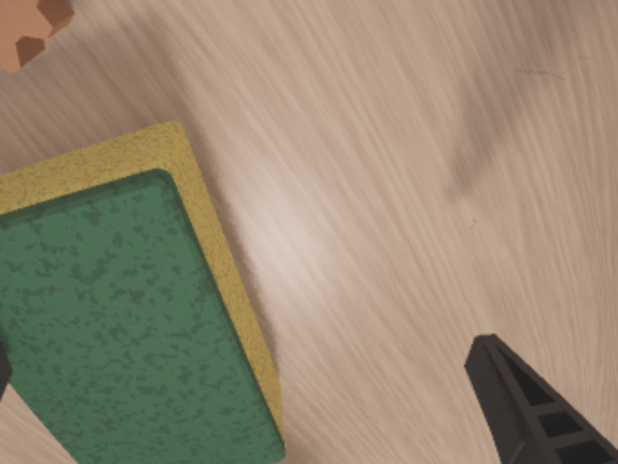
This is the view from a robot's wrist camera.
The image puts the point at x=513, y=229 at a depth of 143mm.
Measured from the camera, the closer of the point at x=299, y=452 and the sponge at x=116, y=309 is the sponge at x=116, y=309.
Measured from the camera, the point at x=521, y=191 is 136mm away.
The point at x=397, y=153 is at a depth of 125mm.
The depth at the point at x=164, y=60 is 106mm.
